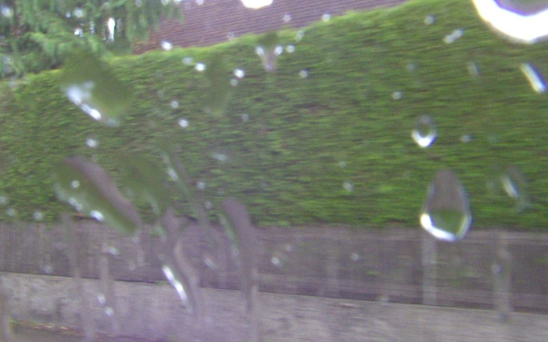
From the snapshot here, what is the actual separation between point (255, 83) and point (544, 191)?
7.23ft

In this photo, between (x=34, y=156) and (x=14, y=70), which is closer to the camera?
(x=34, y=156)

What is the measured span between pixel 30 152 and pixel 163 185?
1790 mm

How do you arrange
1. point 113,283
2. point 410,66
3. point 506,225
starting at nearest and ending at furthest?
1. point 506,225
2. point 410,66
3. point 113,283

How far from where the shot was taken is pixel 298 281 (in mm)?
4465

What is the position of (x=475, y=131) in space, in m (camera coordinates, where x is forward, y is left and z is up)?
(3.91, -1.33, 0.25)

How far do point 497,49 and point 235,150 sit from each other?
2.02 m

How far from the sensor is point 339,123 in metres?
4.27

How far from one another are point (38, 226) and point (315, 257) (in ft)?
10.3

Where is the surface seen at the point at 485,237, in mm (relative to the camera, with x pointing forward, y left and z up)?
(3918, -1412, -439)

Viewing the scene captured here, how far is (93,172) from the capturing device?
5.28 m

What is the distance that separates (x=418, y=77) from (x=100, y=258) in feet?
10.9

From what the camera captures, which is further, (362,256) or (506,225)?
(362,256)

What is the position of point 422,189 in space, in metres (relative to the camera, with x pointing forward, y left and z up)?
(4.03, -1.02, -0.13)

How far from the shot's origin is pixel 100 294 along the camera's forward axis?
525 centimetres

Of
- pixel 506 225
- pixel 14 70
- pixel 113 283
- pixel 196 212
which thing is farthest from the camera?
pixel 14 70

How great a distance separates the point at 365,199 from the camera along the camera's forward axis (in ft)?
13.8

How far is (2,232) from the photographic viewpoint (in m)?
6.01

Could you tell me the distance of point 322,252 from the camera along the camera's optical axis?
4379mm

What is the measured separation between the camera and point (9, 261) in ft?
19.4

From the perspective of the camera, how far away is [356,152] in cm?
421

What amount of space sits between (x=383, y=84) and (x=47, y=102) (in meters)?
3.47

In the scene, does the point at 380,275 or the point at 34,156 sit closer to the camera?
the point at 380,275
